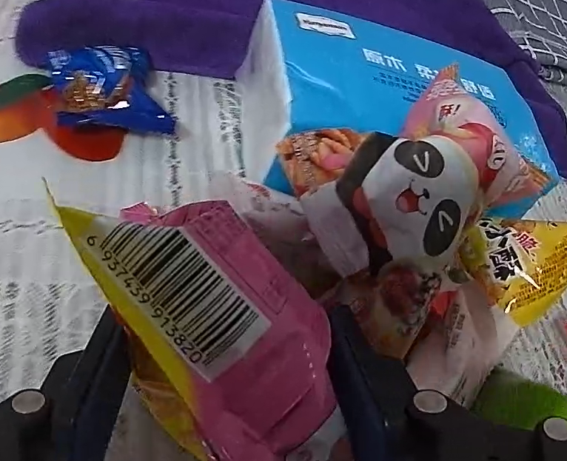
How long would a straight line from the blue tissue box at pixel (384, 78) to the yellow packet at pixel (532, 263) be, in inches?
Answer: approximately 4.1 inches
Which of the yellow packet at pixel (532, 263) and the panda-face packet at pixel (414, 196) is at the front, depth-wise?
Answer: the panda-face packet
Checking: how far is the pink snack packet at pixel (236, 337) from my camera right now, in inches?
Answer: approximately 3.4 inches
